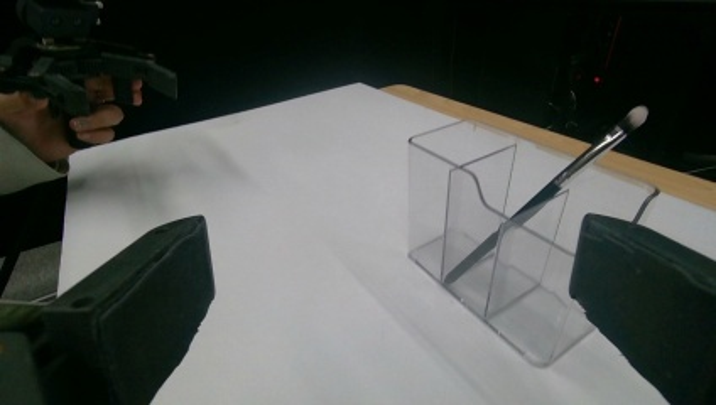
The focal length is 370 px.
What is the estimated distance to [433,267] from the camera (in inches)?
10.74

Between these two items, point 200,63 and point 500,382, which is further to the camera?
point 200,63

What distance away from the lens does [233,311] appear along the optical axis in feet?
0.861

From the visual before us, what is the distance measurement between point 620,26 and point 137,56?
2.036 m

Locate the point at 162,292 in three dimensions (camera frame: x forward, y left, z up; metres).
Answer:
(0.067, 0.035, -0.017)

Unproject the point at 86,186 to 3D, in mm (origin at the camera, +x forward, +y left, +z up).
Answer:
(432, 321, 19)

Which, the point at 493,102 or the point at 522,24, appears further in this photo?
the point at 493,102

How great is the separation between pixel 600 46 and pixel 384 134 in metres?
1.751

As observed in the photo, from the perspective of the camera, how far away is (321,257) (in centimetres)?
30.6

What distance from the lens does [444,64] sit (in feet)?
4.981

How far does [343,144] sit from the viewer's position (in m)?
0.493

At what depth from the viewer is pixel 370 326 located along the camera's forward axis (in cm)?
24.6

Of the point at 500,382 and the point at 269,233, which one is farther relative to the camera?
the point at 269,233

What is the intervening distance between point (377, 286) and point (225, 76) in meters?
0.836

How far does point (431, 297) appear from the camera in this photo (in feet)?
0.864

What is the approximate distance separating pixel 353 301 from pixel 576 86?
187.1cm

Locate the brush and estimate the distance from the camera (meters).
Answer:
(541, 198), 0.219 meters

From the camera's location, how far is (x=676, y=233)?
304 mm
